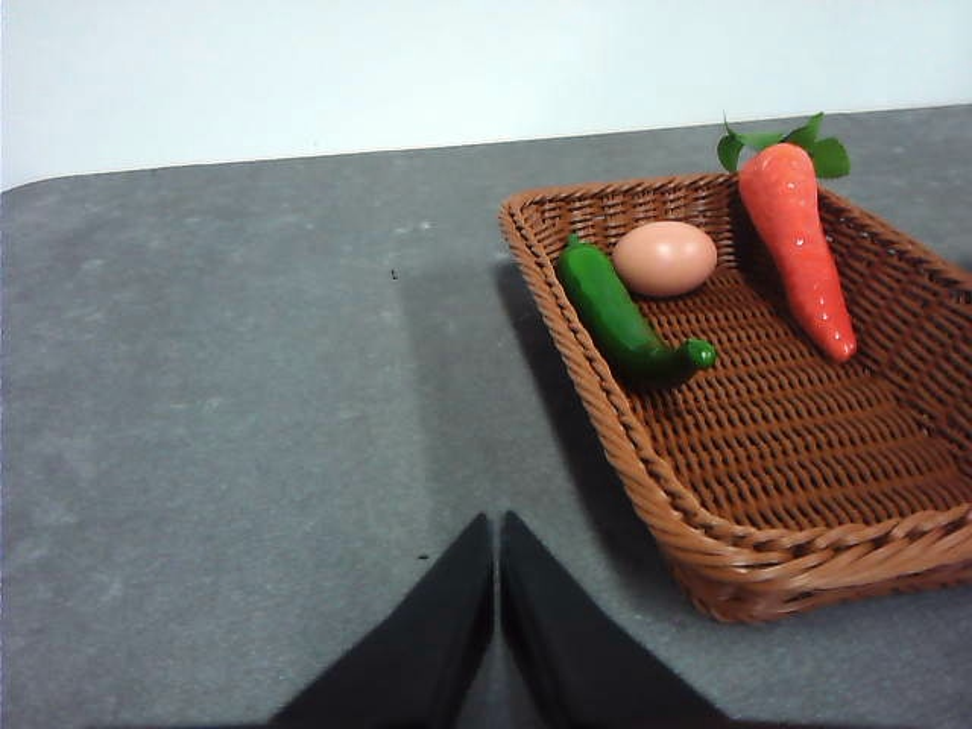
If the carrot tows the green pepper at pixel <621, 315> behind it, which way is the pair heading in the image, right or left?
right
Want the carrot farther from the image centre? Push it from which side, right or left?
left
